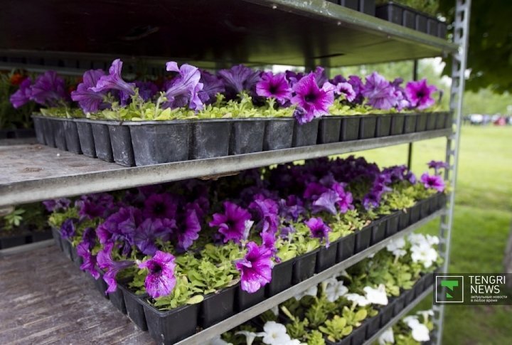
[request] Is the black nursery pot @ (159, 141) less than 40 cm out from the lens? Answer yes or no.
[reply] No
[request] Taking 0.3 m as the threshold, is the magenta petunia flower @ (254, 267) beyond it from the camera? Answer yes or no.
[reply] Yes
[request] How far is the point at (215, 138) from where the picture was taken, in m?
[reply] Around 0.60 m
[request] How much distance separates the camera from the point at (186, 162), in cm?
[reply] Around 57 cm
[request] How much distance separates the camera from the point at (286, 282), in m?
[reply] Around 0.74 m
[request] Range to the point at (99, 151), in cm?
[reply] Around 60 cm
